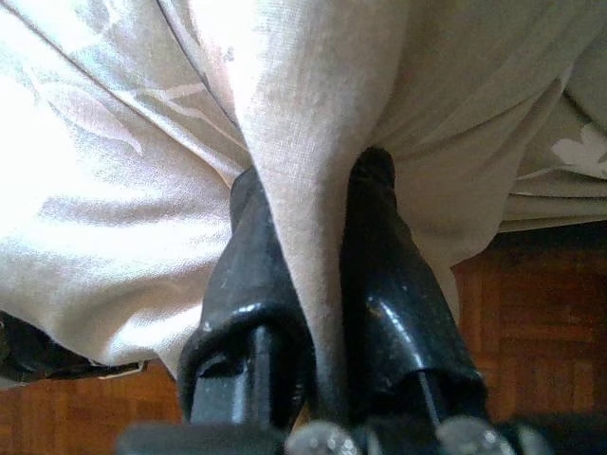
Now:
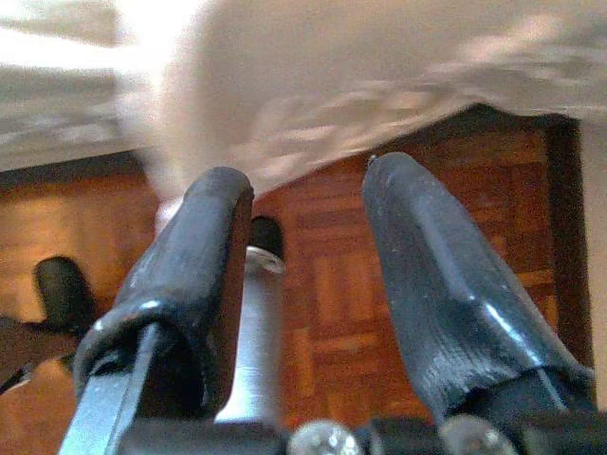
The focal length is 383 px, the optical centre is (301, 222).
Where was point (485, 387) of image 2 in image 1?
on the gripper
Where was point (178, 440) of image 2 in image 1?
on the gripper
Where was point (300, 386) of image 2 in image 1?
out of view
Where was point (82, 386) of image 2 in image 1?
on the gripper
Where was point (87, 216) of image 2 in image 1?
hidden
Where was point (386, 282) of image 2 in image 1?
on the gripper
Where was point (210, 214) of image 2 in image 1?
moved
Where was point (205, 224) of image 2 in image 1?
moved
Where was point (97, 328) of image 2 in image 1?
on the gripper
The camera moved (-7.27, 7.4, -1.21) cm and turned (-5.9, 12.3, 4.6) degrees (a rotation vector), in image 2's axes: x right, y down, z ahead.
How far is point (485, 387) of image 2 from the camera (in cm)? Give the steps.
Same point in image 1: it moves with the camera, so can't triangulate
Depth ≈ 5.8 cm
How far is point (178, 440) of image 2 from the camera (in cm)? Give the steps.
Same point in image 1: it moves with the camera, so can't triangulate
Depth ≈ 5.0 cm
